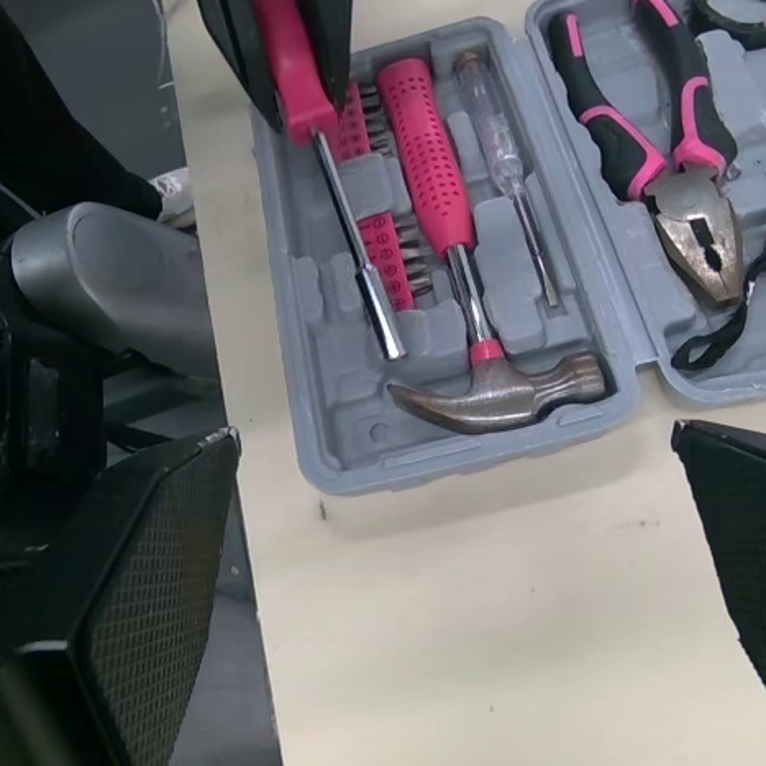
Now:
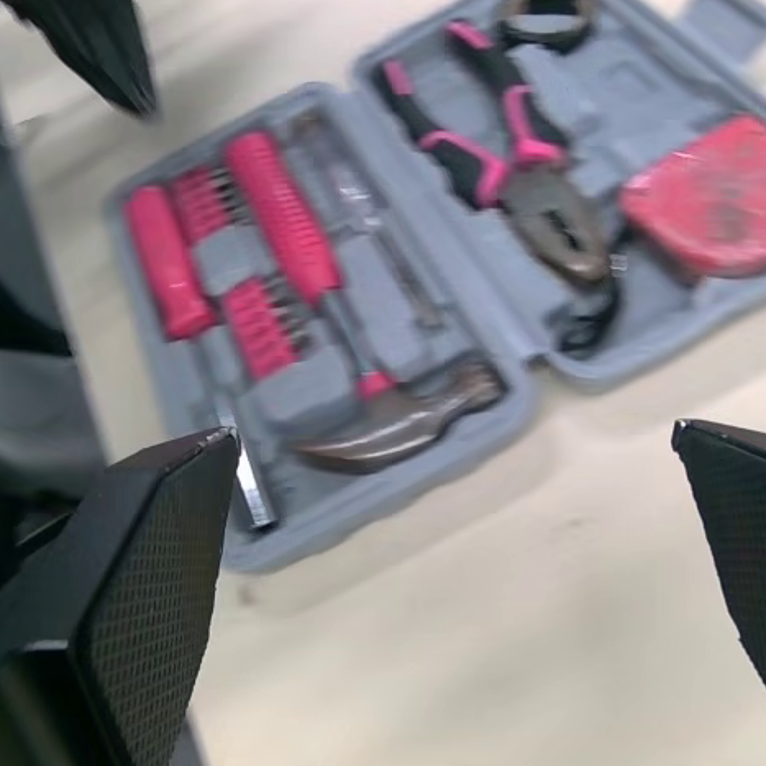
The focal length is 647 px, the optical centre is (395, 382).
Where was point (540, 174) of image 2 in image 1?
[695, 178]
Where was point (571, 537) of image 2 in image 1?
[635, 537]
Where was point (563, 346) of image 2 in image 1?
[674, 360]
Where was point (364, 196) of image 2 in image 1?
[514, 155]
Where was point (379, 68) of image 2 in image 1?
[557, 19]
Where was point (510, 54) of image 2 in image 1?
[701, 38]
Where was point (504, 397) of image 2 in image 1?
[607, 396]
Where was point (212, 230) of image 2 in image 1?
[358, 152]
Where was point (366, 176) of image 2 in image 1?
[519, 134]
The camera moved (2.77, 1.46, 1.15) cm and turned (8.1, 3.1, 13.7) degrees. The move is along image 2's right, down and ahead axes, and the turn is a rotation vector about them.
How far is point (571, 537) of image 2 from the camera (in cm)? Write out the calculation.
Same point in image 1: (635, 537)
Lens distortion: small
Without the rotation = (635, 537) rotated by (-8.1, -3.1, -13.7) degrees = (646, 573)
Parallax in x = 646 − 571 = 75 px
Pixels from centre = 646 − 395 = 251 px
Depth = (focal length × move right − pixels from centre × move ahead) ÷ parallax = (647 × 2.77 − 251 × 1.15) ÷ 75 = (1792.19 − 288.65) ÷ 75 = 1503.54 ÷ 75 = 20.0 cm
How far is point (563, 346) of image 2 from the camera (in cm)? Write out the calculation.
Same point in image 1: (674, 360)
Lens distortion: small
Without the rotation = (674, 360) rotated by (-8.1, -3.1, -13.7) degrees = (631, 390)
Parallax in x = 631 − 563 = 68 px
Pixels from centre = 631 − 395 = 236 px
Depth = (focal length × move right − pixels from centre × move ahead) ÷ parallax = (647 × 2.77 − 236 × 1.15) ÷ 68 = (1792.19 − 271.4) ÷ 68 = 1520.79 ÷ 68 = 22.4 cm
